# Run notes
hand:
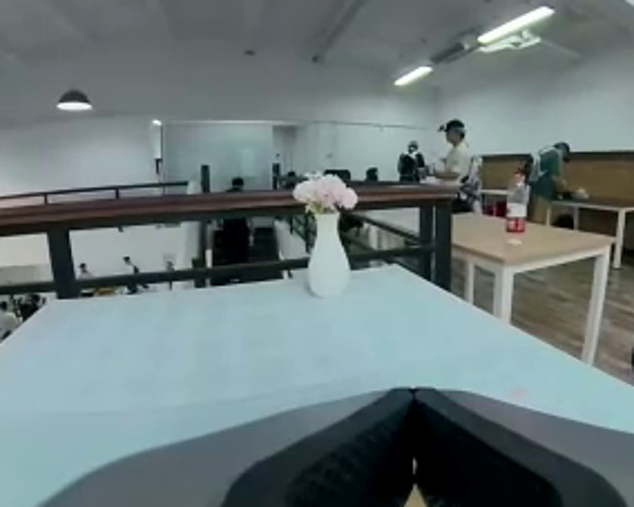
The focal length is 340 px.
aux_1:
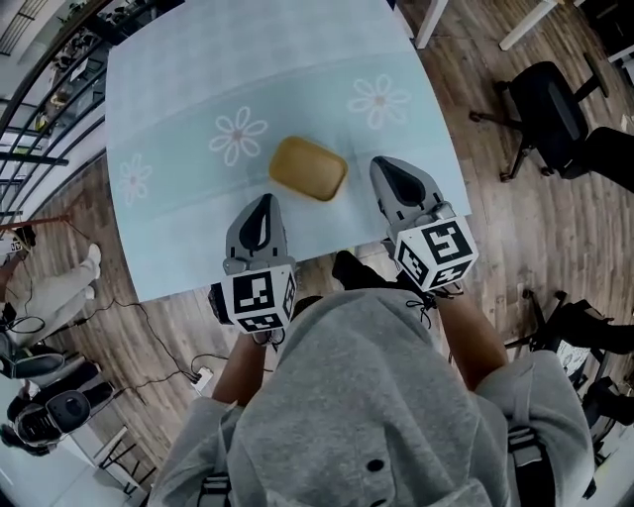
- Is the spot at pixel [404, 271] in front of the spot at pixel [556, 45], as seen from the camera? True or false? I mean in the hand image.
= true
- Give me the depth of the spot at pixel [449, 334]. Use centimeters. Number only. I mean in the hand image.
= 58.4
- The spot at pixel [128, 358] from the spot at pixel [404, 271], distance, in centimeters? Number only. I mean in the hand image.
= 72.6
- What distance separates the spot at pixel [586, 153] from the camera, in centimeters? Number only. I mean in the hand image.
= 351.2
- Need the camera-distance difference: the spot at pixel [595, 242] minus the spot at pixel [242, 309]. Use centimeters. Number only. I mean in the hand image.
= 43.6
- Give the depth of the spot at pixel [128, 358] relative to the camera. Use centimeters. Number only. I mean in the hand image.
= 57.7
